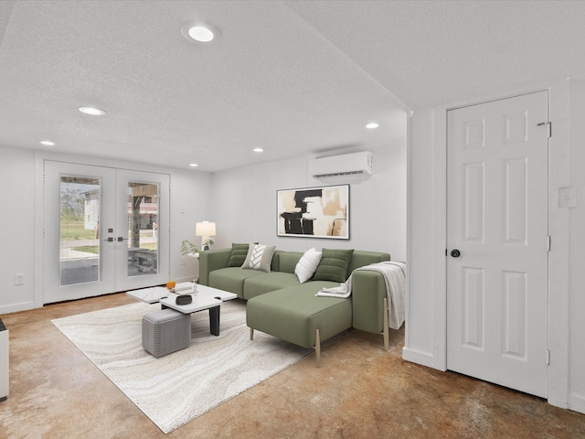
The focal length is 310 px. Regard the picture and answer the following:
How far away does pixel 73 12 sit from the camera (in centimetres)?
147

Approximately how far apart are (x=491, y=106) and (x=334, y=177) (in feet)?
7.75

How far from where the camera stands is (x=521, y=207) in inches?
86.2

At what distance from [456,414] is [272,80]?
256cm

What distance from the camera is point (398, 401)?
2.09 meters

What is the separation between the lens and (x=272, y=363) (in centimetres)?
263

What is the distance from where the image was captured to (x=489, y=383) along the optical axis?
7.56 feet

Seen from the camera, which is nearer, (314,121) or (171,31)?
(171,31)

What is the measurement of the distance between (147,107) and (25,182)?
2.97m

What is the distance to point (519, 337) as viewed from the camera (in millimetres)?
2191

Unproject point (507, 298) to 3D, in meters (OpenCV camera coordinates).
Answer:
(1.58, 0.58, 2.24)

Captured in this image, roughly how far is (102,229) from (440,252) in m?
4.97

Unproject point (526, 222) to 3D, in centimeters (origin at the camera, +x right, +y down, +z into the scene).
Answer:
(166, 2, 217)

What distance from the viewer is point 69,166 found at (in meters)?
4.69

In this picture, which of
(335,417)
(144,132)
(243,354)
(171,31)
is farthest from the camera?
(144,132)

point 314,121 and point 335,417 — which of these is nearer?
point 335,417

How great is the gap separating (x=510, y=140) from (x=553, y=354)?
4.92 feet

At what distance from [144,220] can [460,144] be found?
5.10 m

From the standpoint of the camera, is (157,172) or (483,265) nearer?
(483,265)

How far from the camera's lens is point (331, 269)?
12.7 feet

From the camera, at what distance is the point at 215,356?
110 inches

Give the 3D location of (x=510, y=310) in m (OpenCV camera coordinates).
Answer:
(1.59, 0.66, 2.23)

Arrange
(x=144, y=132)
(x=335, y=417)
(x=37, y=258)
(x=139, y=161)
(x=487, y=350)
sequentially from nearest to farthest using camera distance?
(x=335, y=417), (x=487, y=350), (x=144, y=132), (x=37, y=258), (x=139, y=161)
